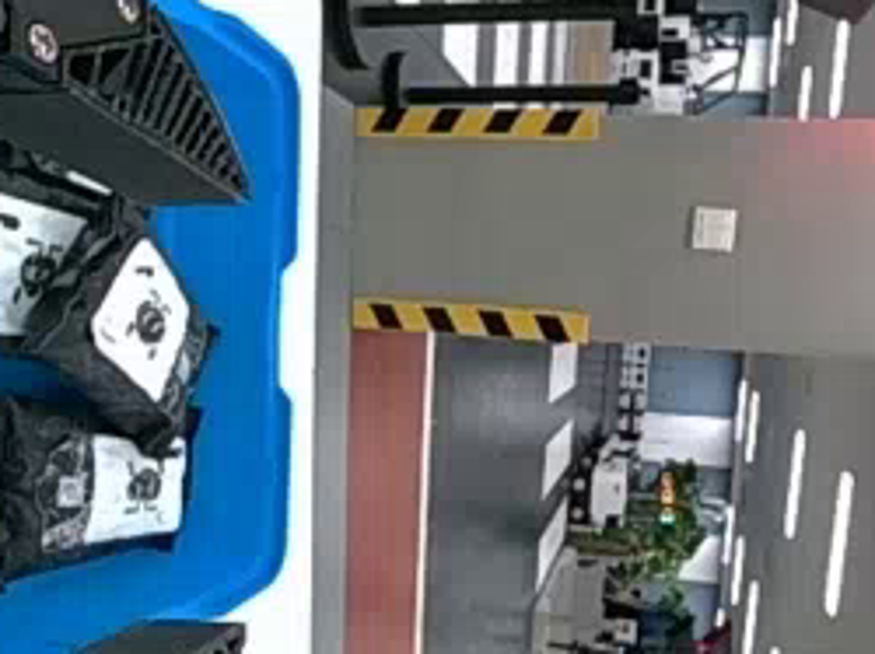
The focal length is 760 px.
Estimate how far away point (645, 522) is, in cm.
966.4
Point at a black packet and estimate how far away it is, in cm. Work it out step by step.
Location: (120, 333)
Endpoints: (83, 393), (177, 280)
Span in pixels = sqrt((177 - 83)^2 + (393 - 280)^2) = 147 px
Real span: about 7.0 cm
Depth = focal length * real span / span in pixels = 760 * 7.0 / 147 = 36.2 cm
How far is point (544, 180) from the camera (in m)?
2.383
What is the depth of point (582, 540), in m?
9.311
